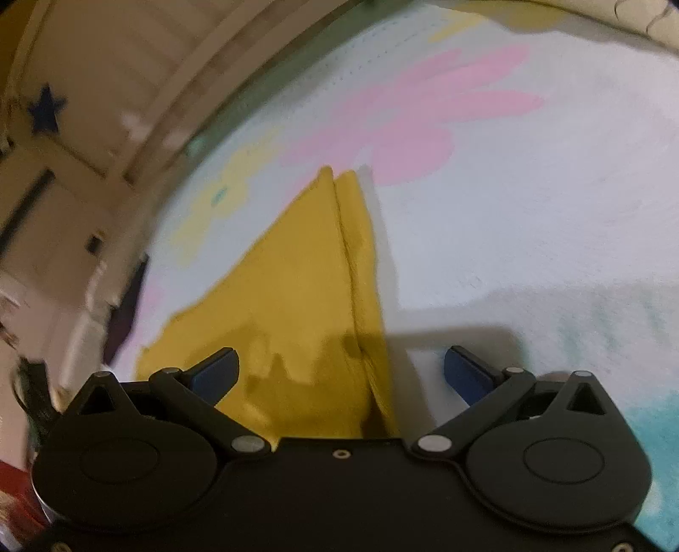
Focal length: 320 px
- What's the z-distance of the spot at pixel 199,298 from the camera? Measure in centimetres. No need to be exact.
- The depth is 36 centimetres.
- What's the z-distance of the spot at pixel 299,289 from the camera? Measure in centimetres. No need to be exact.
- The depth is 22 centimetres.
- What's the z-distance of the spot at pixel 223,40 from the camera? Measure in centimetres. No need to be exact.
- The depth is 71 centimetres.
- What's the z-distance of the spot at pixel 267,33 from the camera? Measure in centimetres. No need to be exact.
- The depth is 72 centimetres.
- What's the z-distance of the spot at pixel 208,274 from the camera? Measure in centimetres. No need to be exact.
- The depth is 39 centimetres.
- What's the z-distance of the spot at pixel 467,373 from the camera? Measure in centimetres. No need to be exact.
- The depth is 11 centimetres.
